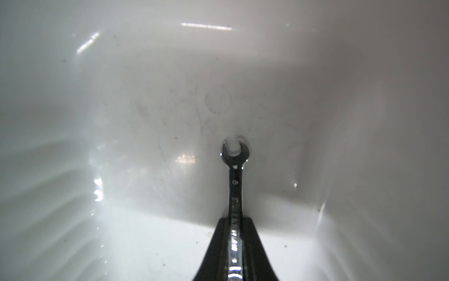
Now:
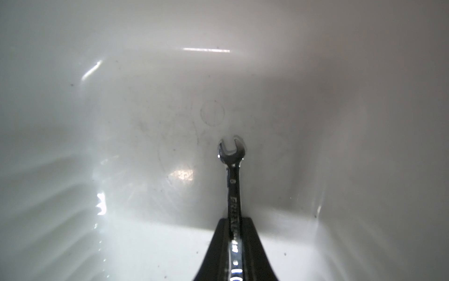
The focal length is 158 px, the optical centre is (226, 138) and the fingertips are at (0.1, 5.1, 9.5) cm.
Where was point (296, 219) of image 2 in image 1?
[299, 211]
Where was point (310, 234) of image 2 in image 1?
[312, 227]
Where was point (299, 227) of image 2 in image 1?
[302, 220]
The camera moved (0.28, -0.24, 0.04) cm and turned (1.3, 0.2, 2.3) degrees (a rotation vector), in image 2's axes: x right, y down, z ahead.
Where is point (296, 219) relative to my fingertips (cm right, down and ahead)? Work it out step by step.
In image 1: (299, 211)
Lens distortion: small
Corrected for the turn = (299, 211) rotated by (-1.3, -0.2, -2.3) degrees = (302, 212)
Shift in y = 212 - 219 = -7 px, too small to triangulate
Depth ~ 7.8 cm
Right of the camera ~ 3.4 cm
Down from the camera ~ 3.7 cm
Offset = (right, down, depth) - fingertips = (3.4, 3.7, 7.8) - (0.1, 5.1, 9.5) = (3.3, -1.4, -1.7) cm
Between the fingers? no
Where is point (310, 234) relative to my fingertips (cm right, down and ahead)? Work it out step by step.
In image 1: (312, 227)
Lens distortion: small
Corrected for the turn = (312, 227) rotated by (-1.3, -0.2, -2.3) degrees = (316, 228)
Shift in x = 316 - 310 = 6 px, too small to triangulate
Depth ~ 8.0 cm
Right of the camera ~ 4.3 cm
Down from the camera ~ 4.5 cm
Offset = (right, down, depth) - fingertips = (4.3, 4.5, 8.0) - (0.1, 5.1, 9.5) = (4.2, -0.6, -1.5) cm
Between the fingers? maybe
